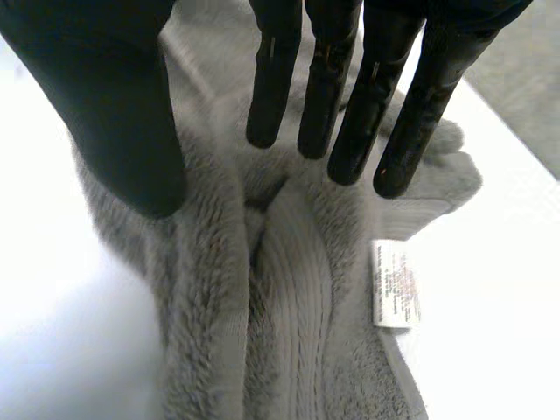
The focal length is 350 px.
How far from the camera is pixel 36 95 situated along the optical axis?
1.148ft

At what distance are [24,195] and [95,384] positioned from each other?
175mm

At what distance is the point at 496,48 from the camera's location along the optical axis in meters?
0.596

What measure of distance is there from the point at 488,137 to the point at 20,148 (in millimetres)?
613

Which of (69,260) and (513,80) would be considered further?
(513,80)

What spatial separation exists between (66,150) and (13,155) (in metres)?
0.044

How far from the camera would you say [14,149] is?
31.9cm

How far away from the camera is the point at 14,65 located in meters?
0.359

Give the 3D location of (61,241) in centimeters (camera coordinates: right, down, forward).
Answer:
(-18.4, 2.9, 29.3)

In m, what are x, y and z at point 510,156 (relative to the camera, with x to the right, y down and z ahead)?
(0.363, -0.079, 0.530)

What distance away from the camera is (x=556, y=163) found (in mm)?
551

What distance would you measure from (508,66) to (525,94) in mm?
59

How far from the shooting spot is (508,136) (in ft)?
1.865

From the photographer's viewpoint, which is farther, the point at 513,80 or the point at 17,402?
the point at 513,80

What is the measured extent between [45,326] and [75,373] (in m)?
0.043

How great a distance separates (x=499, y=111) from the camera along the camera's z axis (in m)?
0.606

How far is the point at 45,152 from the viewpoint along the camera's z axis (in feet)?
1.067

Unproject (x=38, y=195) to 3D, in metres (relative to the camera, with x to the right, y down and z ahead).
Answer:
(-0.213, -0.010, 0.306)

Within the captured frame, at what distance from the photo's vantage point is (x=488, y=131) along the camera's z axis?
1.796 feet

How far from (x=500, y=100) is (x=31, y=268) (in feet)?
2.356
